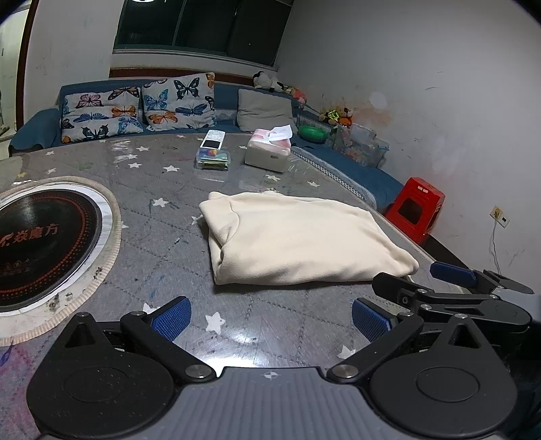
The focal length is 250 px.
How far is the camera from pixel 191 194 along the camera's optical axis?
360mm

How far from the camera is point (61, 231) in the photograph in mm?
231

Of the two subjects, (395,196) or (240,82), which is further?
(240,82)

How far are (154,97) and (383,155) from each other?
1945 millimetres

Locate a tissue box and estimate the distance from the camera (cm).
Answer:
(269, 152), 48.7 cm

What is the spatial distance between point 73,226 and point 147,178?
0.155 m

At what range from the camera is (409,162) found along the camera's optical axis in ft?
5.945

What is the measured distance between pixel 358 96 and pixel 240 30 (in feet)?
5.464

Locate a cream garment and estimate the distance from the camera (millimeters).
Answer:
(298, 237), 293 millimeters

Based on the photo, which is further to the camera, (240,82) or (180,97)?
(240,82)

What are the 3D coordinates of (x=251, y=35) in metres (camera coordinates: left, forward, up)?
(0.252, 2.344, 2.483)

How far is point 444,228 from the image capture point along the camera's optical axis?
166.7cm

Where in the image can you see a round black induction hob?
(44, 244)

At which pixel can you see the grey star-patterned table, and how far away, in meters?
(162, 244), 0.261 meters

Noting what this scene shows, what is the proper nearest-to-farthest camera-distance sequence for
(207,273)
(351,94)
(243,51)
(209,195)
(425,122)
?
(207,273)
(209,195)
(425,122)
(351,94)
(243,51)

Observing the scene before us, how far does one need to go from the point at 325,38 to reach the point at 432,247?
2415 millimetres

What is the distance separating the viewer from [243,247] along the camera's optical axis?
0.813 ft

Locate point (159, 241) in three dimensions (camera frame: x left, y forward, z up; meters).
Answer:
(0.127, 0.264, -0.004)

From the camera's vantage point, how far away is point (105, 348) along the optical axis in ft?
0.198

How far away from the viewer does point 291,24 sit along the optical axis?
2.346 meters

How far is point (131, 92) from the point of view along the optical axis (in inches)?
55.41
